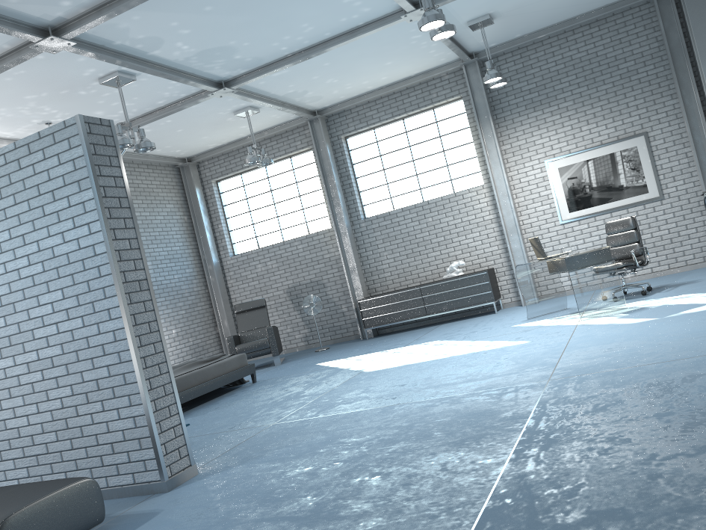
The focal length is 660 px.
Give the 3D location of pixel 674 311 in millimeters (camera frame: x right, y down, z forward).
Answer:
(3097, 447, 6344)

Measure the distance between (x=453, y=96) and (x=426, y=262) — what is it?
8.95 feet

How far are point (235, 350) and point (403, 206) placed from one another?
12.2ft

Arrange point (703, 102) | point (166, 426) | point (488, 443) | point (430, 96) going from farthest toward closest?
1. point (430, 96)
2. point (703, 102)
3. point (166, 426)
4. point (488, 443)

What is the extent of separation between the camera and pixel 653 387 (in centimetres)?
387

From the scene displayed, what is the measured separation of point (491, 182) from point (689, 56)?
128 inches

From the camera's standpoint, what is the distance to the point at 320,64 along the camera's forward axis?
908 cm

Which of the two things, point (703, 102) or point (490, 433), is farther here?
point (703, 102)

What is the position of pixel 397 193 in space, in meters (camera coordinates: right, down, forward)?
(0.76, -1.22, 11.39)

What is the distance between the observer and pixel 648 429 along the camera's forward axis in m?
3.17

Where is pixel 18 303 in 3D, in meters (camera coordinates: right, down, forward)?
(-2.33, 0.27, 4.66)

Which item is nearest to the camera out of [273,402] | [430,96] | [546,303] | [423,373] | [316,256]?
[423,373]

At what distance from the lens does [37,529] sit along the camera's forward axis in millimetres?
3355

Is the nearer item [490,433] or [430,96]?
[490,433]

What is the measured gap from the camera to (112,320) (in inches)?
171

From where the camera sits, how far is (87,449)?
451 centimetres

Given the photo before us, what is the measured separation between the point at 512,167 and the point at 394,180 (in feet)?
6.71

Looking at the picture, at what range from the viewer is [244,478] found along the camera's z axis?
412cm

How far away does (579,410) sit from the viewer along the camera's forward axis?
3.79 m

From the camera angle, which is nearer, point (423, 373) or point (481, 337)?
point (423, 373)

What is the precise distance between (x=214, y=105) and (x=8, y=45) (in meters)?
3.59

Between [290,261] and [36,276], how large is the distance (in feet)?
24.9

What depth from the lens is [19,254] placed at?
462 centimetres
